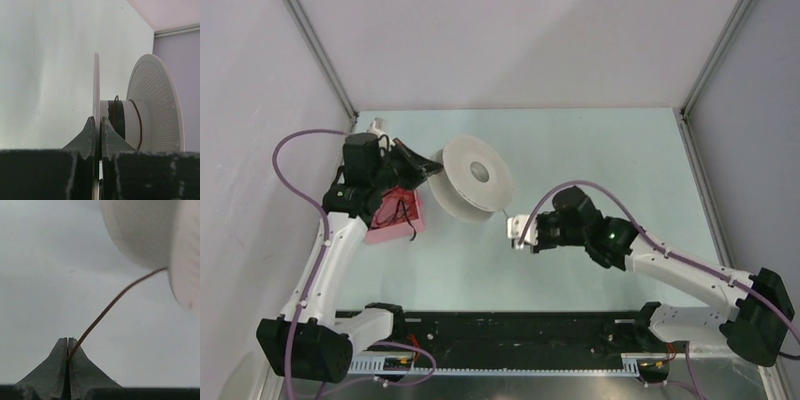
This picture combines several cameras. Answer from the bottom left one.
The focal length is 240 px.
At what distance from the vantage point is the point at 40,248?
324mm

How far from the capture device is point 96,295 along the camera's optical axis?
370 millimetres

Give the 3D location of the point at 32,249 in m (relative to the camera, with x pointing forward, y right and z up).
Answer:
(0.317, -0.091, 0.069)

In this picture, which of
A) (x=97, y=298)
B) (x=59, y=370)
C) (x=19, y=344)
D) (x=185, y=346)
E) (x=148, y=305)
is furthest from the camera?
(x=185, y=346)

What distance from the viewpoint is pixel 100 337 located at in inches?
14.49

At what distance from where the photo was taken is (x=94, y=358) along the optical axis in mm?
359

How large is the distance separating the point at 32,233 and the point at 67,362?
0.260 meters

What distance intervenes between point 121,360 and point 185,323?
171 mm

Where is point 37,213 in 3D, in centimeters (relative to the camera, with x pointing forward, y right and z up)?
(32.6, -8.6, 11.9)

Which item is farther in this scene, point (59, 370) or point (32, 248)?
point (32, 248)

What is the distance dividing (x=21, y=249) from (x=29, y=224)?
0.037 metres

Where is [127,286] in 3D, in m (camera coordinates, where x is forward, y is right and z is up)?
(0.407, 0.044, 0.022)

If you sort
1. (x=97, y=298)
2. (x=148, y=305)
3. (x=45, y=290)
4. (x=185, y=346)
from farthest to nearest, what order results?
1. (x=185, y=346)
2. (x=148, y=305)
3. (x=97, y=298)
4. (x=45, y=290)

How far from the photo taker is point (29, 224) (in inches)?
12.52

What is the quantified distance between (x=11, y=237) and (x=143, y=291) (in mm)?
235

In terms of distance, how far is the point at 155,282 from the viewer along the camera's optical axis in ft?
1.467

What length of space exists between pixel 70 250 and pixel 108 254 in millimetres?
69

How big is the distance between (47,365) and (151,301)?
1.185ft

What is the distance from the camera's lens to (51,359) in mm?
102

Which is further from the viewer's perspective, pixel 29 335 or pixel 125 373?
pixel 125 373

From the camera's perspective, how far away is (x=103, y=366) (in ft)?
1.204

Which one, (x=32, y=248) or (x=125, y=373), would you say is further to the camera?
(x=125, y=373)

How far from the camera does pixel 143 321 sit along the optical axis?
1.385ft
